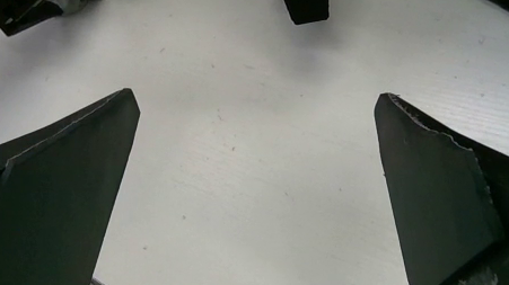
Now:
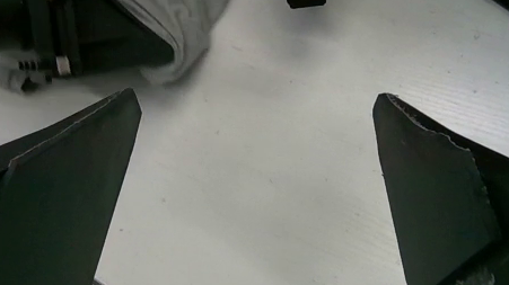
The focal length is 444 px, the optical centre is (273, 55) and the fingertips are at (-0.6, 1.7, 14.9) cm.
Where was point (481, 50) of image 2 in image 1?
[486, 53]
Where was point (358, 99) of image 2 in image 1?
[368, 109]
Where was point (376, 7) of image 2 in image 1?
[380, 18]
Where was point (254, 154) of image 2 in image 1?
[268, 168]
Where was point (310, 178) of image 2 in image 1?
[324, 189]
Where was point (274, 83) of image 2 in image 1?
[285, 98]
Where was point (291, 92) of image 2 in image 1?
[302, 106]
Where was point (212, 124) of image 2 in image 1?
[227, 141]
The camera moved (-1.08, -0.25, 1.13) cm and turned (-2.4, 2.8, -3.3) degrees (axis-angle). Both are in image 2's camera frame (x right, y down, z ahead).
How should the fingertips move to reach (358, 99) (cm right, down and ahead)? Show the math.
Match in image 1: (368, 109)
Lens distortion: small
Corrected for the turn = (368, 109) rotated by (2.4, -2.8, 3.3) degrees = (342, 94)
Parallax in x = 342 − 358 = -16 px
Pixels from centre = 342 − 273 = 69 px
Depth = (focal length × move right − pixels from centre × move ahead) ÷ parallax = (444 × (-1.08) − 69 × 1.13) ÷ (-16) = (-479.52 − 77.97) ÷ (-16) = -557.49 ÷ (-16) = 34.8 cm
Right of the camera = (x − centre x) × depth ÷ focal length = (358 − 273) × 34.8 ÷ 444 = 6.7 cm
Down from the camera = (y − centre y) × depth ÷ focal length = (99 − 55) × 34.8 ÷ 444 = 3.4 cm
Offset = (right, down, depth) − fingertips = (6.7, 3.4, 34.8) − (-0.6, 1.7, 14.9) = (7.3, 1.7, 19.9) cm
Between the fingers? no
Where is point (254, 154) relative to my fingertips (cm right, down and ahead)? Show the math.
Match in image 1: (268, 168)
Lens distortion: small
Corrected for the turn = (268, 168) rotated by (2.4, -2.8, 3.3) degrees = (241, 148)
Parallax in x = 241 − 254 = -13 px
Pixels from centre = 241 − 273 = -32 px
Depth = (focal length × move right − pixels from centre × move ahead) ÷ parallax = (444 × (-1.08) − (-32) × 1.13) ÷ (-13) = (-479.52 − (-36.16)) ÷ (-13) = -443.36 ÷ (-13) = 34.1 cm
Right of the camera = (x − centre x) × depth ÷ focal length = (254 − 273) × 34.1 ÷ 444 = -1.5 cm
Down from the camera = (y − centre y) × depth ÷ focal length = (154 − 55) × 34.1 ÷ 444 = 7.6 cm
Offset = (right, down, depth) − fingertips = (-1.5, 7.6, 34.1) − (-0.6, 1.7, 14.9) = (-0.9, 5.9, 19.2) cm
Between the fingers? no
